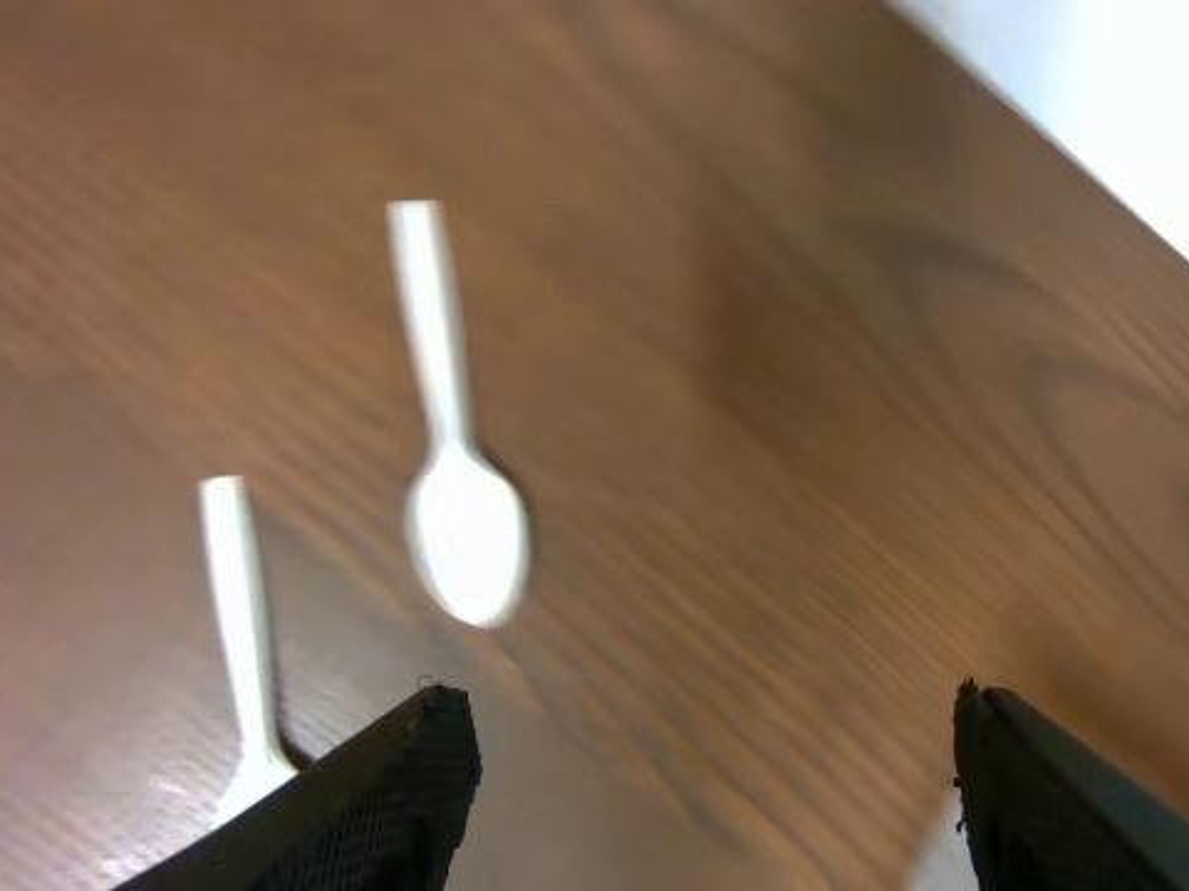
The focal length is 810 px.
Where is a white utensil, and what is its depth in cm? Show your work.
Location: (466, 530)
Edge pixels: (430, 203), (477, 623)
Size in pixels = sqrt((477 - 430)^2 + (623 - 203)^2) = 423 px
True size ≈ 17.0 cm
Distance = focal length * true size / size in pixels = 810 * 17.0 / 423 = 32.6 cm
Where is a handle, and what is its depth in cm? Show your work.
Location: (429, 293)
Edge pixels: (412, 201), (452, 438)
Size in pixels = sqrt((452 - 412)^2 + (438 - 201)^2) = 240 px
True size ≈ 9.8 cm
Distance = focal length * true size / size in pixels = 810 * 9.8 / 240 = 33.1 cm
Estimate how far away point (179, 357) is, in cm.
30.1
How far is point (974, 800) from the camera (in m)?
0.09
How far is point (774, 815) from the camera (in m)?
0.33
